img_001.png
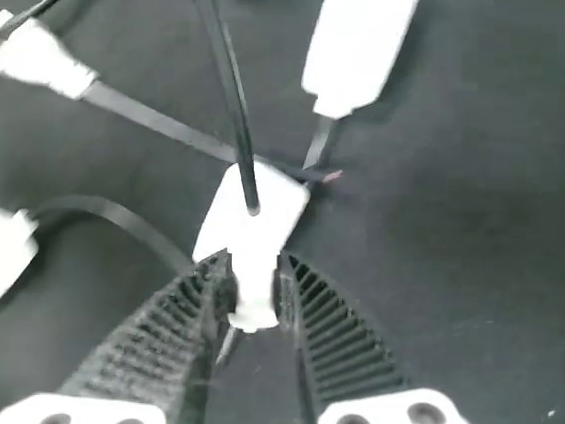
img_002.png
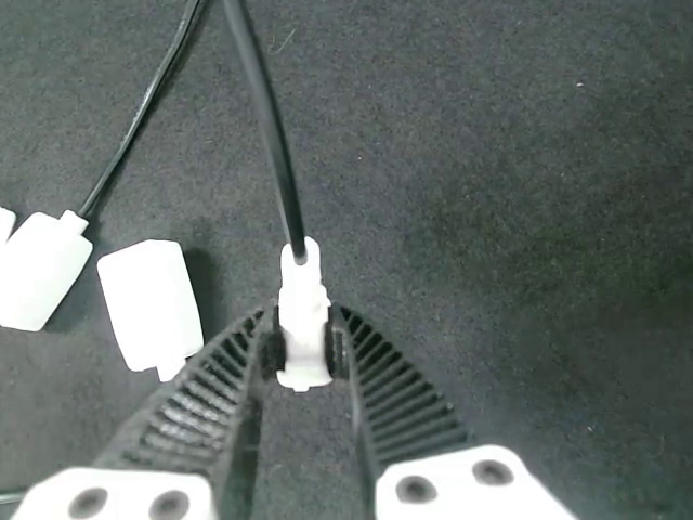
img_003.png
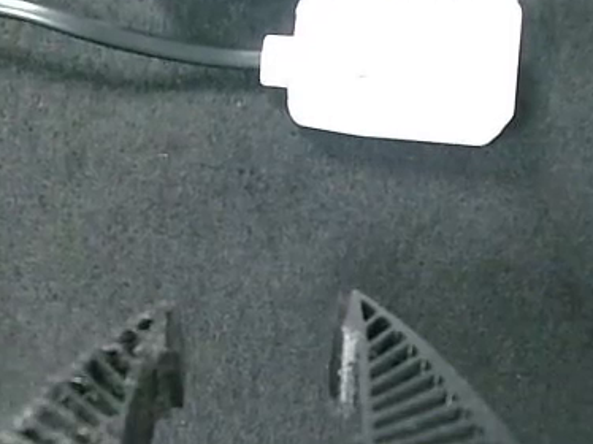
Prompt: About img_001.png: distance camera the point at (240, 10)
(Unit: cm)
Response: About 20.9 centimetres

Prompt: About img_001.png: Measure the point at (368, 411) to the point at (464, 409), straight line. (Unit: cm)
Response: About 15.4 centimetres

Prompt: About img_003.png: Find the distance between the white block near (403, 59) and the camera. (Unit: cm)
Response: About 15.7 centimetres

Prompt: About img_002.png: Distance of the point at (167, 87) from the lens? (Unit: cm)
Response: About 23.6 centimetres

